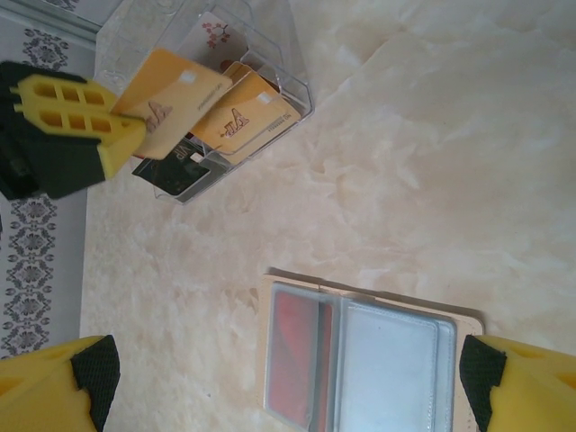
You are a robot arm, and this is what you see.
Range to point (398, 179)? -> 20.4 cm
Would you say point (472, 181) is behind point (330, 257), depth-wise, from the camera's view? Reply YES or NO. -> NO
depth from camera for point (15, 160) -> 17.9 cm
When you look at this photo, can you tell me which of the two, point (260, 167) or point (18, 133), is positioned farther away from the camera that took it? -> point (260, 167)
What's the camera depth reading for point (540, 271)? -> 15.3 cm
